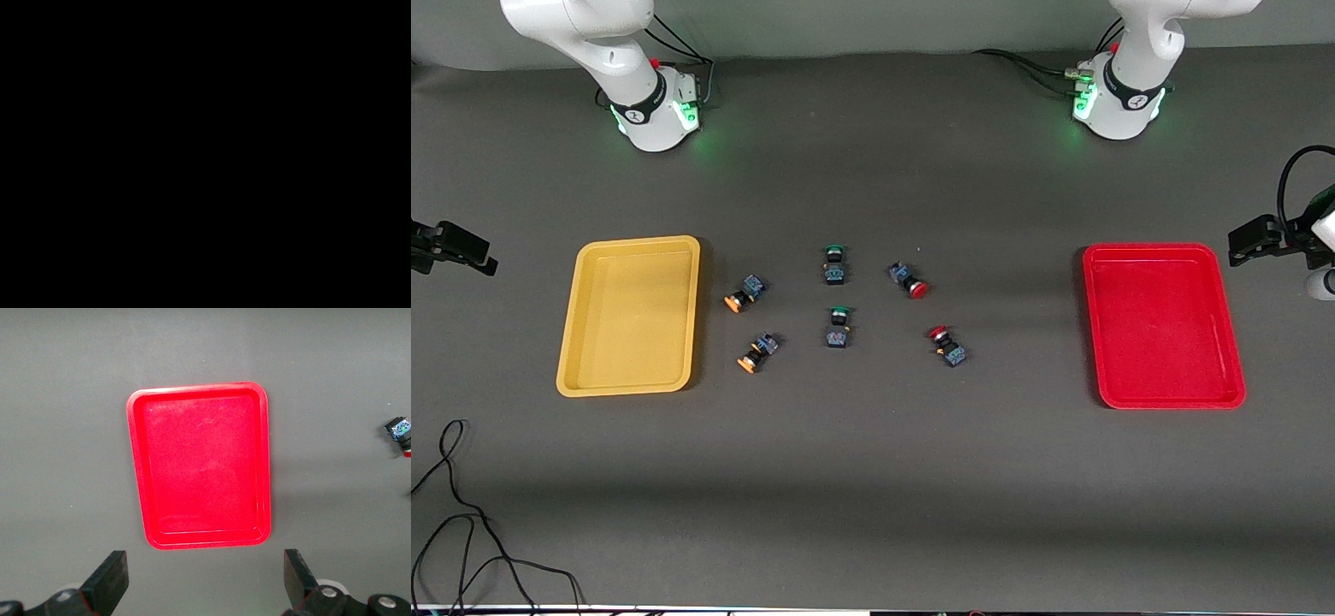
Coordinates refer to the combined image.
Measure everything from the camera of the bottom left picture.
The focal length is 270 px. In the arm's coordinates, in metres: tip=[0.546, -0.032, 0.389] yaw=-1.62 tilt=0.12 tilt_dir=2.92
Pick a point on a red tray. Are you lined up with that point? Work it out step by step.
Red tray: at (201, 463)
Where the gripper would land: (222, 456)
Offset right in the picture ≈ -0.044 m
Offset up in the picture ≈ -0.013 m
Picture right, in the arm's axes = (cos(yaw), sin(yaw)) = (cos(-1.62), sin(-1.62)) = (-0.049, -0.999)
Picture up, in the arm's axes = (-sin(yaw), cos(yaw)) = (0.999, -0.049)
Move = offset right × picture right + offset up × picture up = -0.044 × (-0.049, -0.999) + (-0.013) × (0.999, -0.049) = (-0.011, 0.045) m
Goal = tip + move = (0.546, -0.032) + (-0.011, 0.045) = (0.535, 0.013) m
Distance to move = √((-0.011)² + 0.045²) = 0.046 m
Lined up (within 0.02 m)? 0.046 ≥ 0.02, so no
